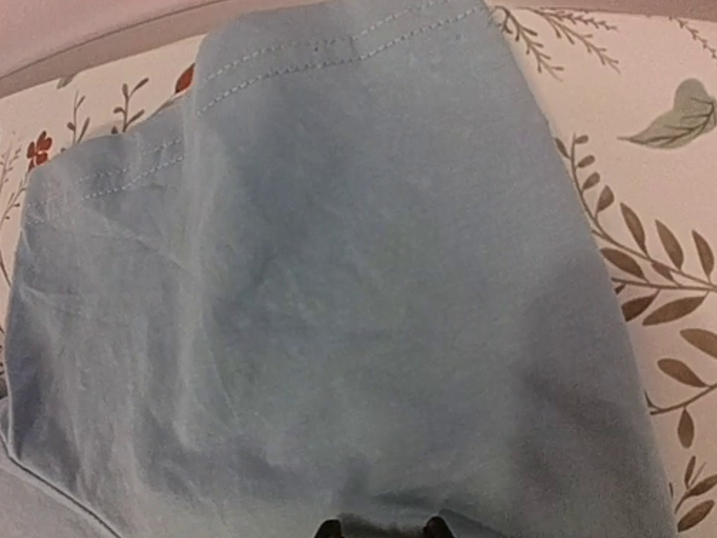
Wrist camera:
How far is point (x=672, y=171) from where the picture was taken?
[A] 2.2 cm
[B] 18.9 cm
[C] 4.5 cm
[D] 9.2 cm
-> D
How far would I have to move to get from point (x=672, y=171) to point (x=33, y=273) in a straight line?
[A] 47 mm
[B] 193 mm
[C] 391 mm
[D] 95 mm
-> B
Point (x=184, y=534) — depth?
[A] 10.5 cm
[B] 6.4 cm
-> A
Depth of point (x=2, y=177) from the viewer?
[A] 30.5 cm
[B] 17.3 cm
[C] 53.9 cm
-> B
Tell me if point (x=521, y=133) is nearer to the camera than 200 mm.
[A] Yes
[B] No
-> A
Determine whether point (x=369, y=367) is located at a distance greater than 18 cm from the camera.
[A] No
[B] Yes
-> A
